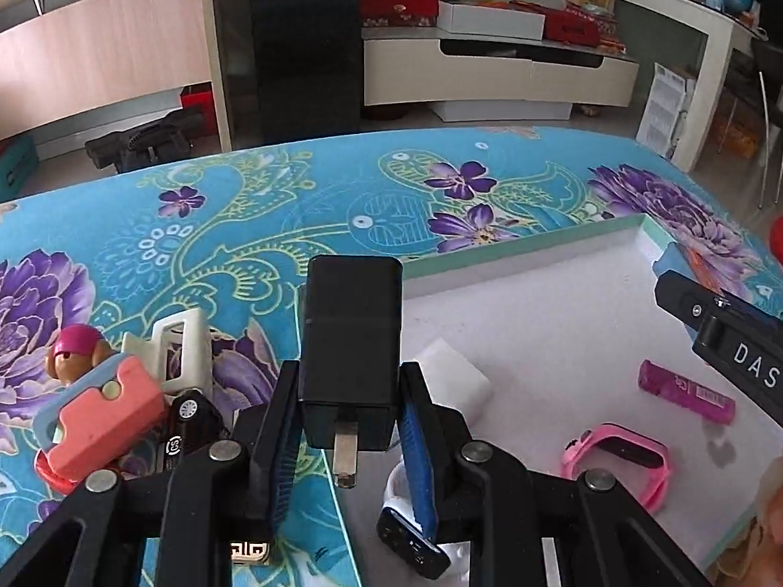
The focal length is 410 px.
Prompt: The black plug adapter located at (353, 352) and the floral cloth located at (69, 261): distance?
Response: 29.5 centimetres

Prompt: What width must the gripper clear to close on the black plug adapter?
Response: 2.6 centimetres

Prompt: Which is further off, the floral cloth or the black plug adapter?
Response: The floral cloth

